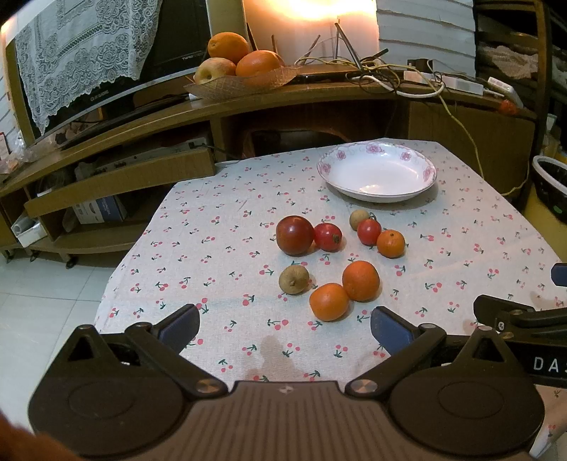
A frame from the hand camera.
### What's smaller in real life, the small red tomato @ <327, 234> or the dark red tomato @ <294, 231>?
The small red tomato.

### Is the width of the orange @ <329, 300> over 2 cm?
Yes.

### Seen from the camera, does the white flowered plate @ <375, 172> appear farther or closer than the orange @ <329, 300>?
Farther.

